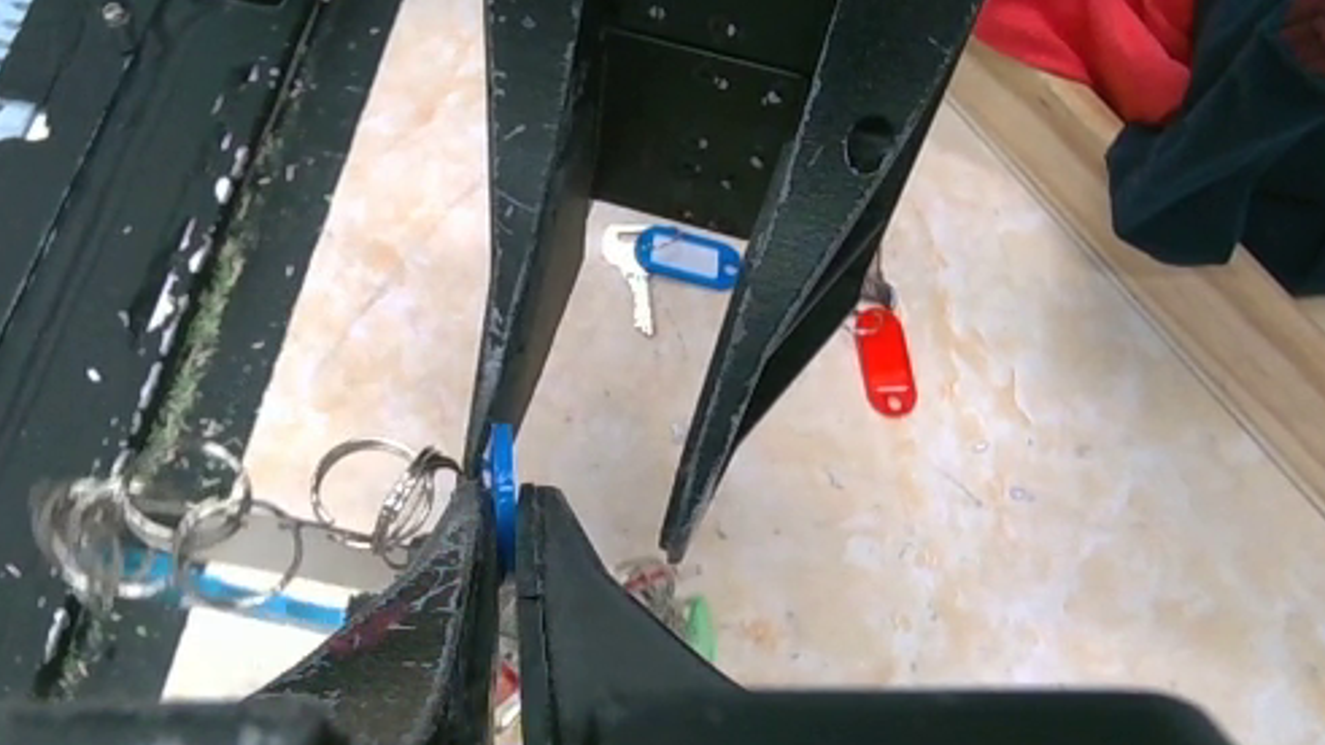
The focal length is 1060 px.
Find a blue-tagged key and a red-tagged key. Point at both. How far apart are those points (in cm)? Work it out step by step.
Blue-tagged key: pixel (673, 252), depth ≈ 46.0 cm
Red-tagged key: pixel (883, 352), depth ≈ 45.3 cm
Gap in the image plane ≈ 9.9 cm
Depth gap = 46.0 − 45.3 = 0.7 cm
Distance = √(gap in the image plane² + depth gap²) = √(9.9² + 0.7²) = 9.9 cm
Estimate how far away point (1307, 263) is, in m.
0.462
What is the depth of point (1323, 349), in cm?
42.1
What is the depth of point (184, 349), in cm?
42.9
